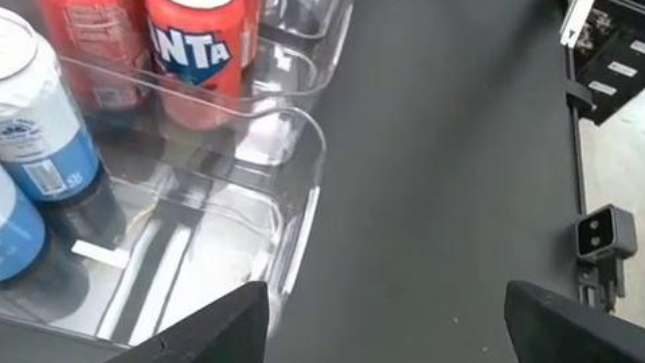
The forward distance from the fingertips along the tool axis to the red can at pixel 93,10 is 206mm.
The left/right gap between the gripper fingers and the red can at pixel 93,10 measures 171mm to the left.
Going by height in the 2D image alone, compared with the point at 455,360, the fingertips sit higher.
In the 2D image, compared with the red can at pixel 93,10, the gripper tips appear lower.
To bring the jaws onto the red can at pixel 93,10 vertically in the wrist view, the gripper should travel 92mm up.
